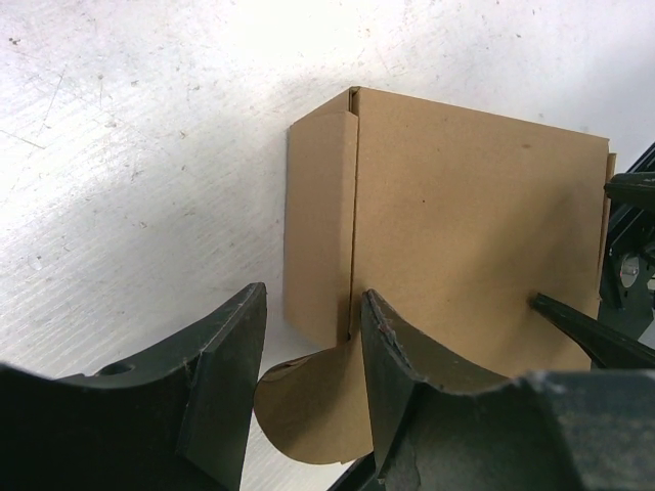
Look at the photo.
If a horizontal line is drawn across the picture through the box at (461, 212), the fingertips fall below it.
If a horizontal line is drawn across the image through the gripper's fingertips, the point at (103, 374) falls below it.
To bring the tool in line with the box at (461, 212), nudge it right.
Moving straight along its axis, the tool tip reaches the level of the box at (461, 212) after 4 cm.
